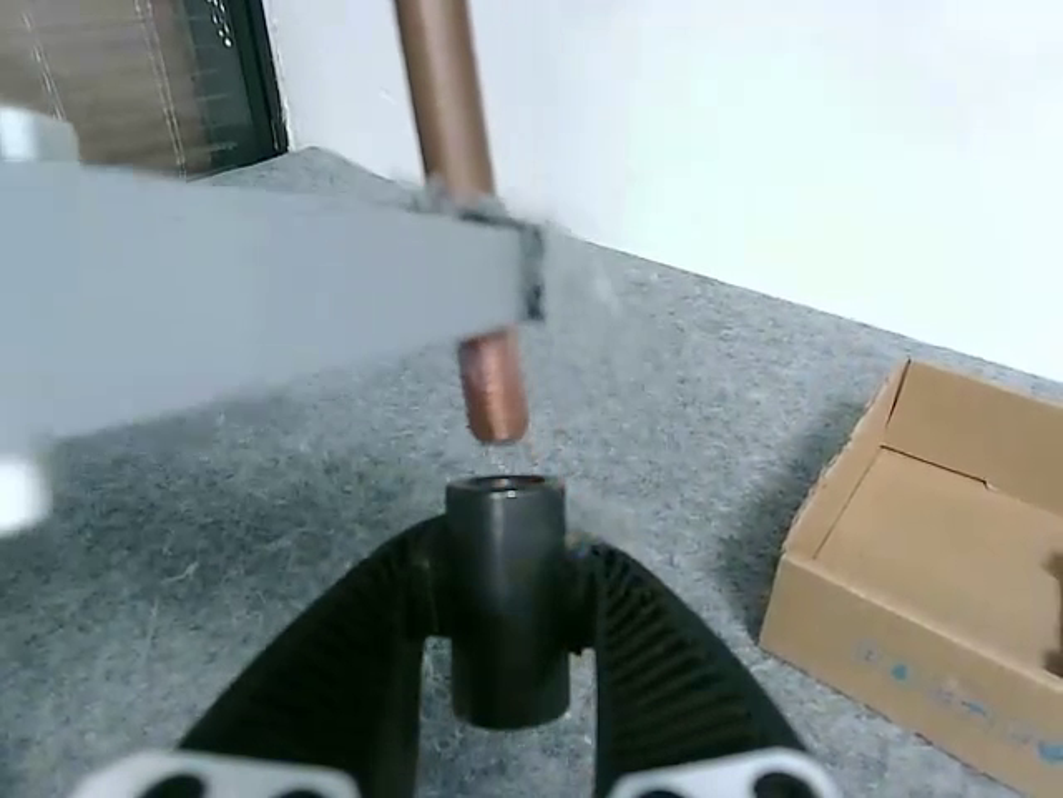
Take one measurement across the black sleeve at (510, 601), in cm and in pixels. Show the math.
True size ≈ 1.7 cm
Edge pixels: (456, 604), (570, 599)
Apparent size = sqrt((570 - 456)^2 + (604 - 599)^2) = 114 px
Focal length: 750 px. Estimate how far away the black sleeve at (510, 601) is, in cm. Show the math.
Distance = focal length * true size / apparent size = 750 * 1.7 / 114 = 11.2 cm
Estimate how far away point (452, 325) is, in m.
0.091
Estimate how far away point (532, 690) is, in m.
0.110
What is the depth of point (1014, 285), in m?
0.422
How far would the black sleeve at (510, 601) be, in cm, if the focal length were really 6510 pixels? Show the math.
Distance = focal length * true size / apparent size = 6510 * 1.7 / 114 = 97.1 cm
